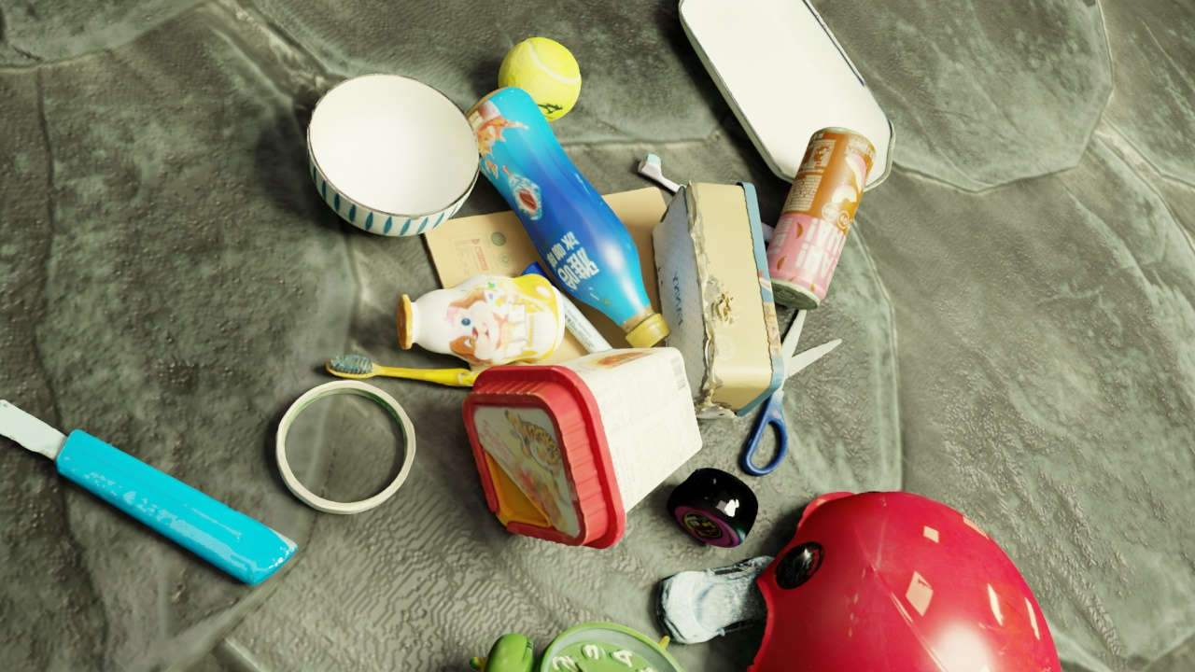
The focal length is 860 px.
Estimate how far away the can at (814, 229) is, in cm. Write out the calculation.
Edges: (847, 129), (782, 306)
Actual span ~ 15.8 cm
Span in the image = sqrt((847 - 782)**2 + (306 - 129)**2) = 189 px
Depth = focal length * actual span / span in the image = 860 * 15.8 / 189 = 71.9 cm
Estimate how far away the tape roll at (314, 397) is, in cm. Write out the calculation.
Edges: (275, 446), (416, 446)
Actual span ~ 9.1 cm
Span in the image = 416 - 275 = 141 px
Depth = focal length * actual span / span in the image = 860 * 9.1 / 141 = 55.5 cm
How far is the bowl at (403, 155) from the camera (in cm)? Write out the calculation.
Edges: (308, 155), (479, 155)
Actual span ~ 12.1 cm
Span in the image = 479 - 308 = 171 px
Depth = focal length * actual span / span in the image = 860 * 12.1 / 171 = 60.9 cm
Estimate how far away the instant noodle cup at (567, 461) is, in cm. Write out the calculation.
Edges: (468, 438), (701, 438)
Actual span ~ 15.2 cm
Span in the image = 701 - 468 = 233 px
Depth = focal length * actual span / span in the image = 860 * 15.2 / 233 = 56.1 cm
